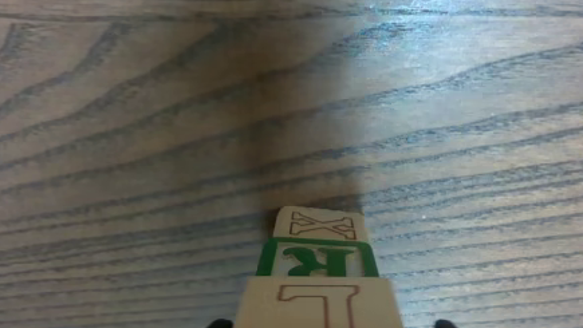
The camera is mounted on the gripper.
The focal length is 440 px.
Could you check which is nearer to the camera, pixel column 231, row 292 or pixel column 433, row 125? Pixel column 433, row 125.
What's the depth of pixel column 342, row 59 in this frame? 139mm.
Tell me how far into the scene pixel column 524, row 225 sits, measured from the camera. 149mm.
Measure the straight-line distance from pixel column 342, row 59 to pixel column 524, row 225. 88mm.
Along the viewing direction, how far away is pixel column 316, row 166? 149mm.
